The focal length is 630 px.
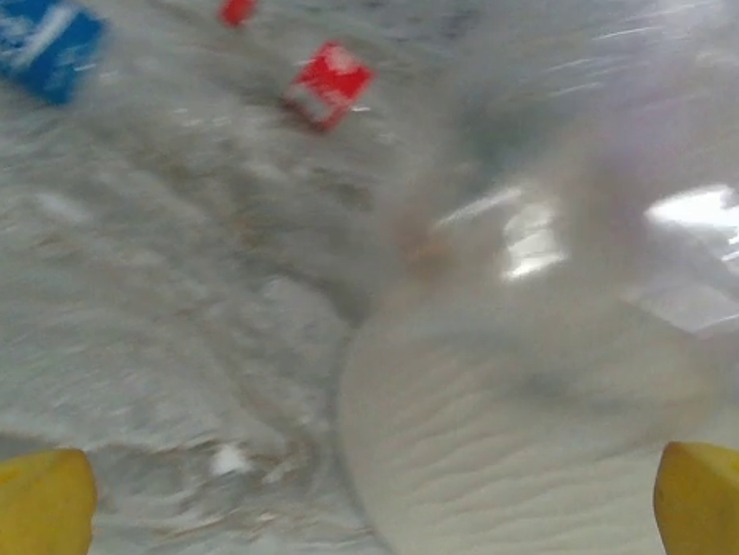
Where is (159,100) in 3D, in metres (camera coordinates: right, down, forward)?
(-0.153, -0.129, 0.450)

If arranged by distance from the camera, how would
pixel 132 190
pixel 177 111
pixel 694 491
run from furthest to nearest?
1. pixel 177 111
2. pixel 132 190
3. pixel 694 491

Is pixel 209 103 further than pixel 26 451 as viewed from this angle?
Yes

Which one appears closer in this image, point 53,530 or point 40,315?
point 53,530

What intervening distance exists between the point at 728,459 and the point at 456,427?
0.245 meters

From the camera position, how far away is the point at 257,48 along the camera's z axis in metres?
0.540

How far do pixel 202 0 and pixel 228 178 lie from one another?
0.190 metres

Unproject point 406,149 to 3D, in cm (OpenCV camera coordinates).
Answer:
(3.5, -12.1, 59.1)

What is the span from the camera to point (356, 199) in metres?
0.519

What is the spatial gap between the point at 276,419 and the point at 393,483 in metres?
0.080

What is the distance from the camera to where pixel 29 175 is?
367mm

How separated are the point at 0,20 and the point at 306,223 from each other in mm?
233

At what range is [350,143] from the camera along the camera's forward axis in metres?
0.548

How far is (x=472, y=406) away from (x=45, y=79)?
306 mm

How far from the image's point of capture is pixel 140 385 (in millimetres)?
349

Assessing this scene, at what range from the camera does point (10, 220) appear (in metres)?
0.349

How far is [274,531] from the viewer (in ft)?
1.161

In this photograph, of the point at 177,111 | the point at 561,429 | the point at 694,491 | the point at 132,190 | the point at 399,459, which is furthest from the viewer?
the point at 177,111

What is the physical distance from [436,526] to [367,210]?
259 mm

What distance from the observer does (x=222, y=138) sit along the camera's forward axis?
46.8cm

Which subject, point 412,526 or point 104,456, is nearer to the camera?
point 104,456

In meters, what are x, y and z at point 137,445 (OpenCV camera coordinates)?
(-0.123, 0.088, 0.333)

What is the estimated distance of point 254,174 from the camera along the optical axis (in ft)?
1.538
